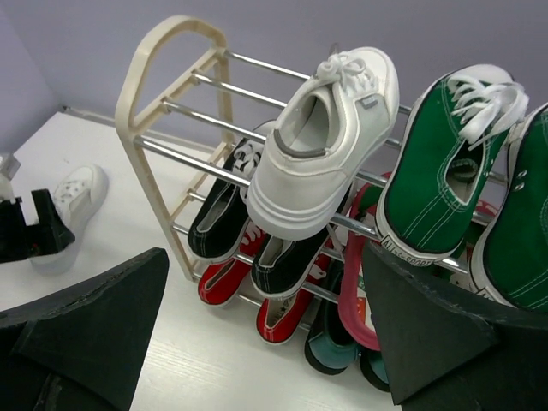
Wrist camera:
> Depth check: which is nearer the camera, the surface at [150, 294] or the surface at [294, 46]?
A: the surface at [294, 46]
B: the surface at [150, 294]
B
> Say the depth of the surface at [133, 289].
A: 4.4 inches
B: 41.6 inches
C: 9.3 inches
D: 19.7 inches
A
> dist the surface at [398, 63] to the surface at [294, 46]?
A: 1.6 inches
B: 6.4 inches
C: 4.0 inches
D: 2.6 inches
B
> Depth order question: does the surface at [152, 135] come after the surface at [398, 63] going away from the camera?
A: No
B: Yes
B
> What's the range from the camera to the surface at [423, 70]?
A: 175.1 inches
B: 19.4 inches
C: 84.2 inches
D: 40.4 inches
B
